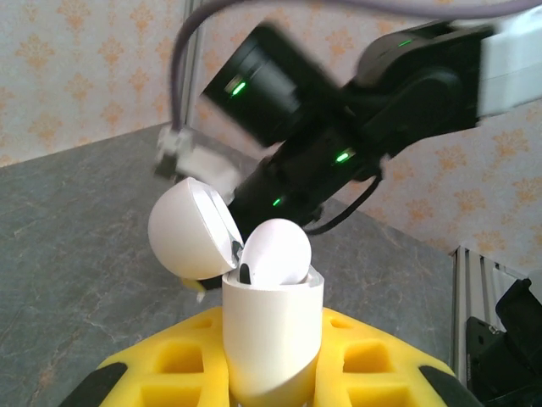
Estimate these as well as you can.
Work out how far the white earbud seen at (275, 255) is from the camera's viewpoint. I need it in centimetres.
6.8 cm

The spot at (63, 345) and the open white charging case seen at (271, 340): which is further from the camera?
the spot at (63, 345)

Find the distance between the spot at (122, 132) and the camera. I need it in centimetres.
74.4 cm

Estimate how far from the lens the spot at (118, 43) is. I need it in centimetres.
63.7 cm

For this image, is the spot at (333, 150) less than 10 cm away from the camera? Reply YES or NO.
NO

